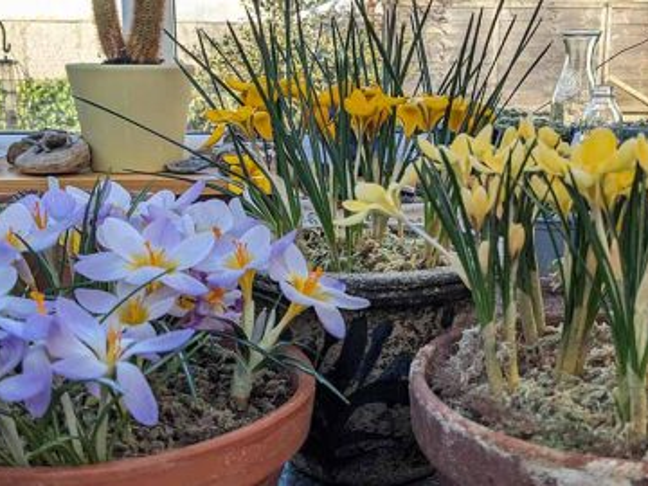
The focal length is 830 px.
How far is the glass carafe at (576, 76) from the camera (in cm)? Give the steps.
Opposite edges: (583, 29), (569, 124)
True span: about 13.5 cm
Span in the image = sqrt((583 - 569)^2 + (124 - 29)^2) = 96 px
Depth = focal length * true span / span in the image = 830 * 13.5 / 96 = 116.7 cm
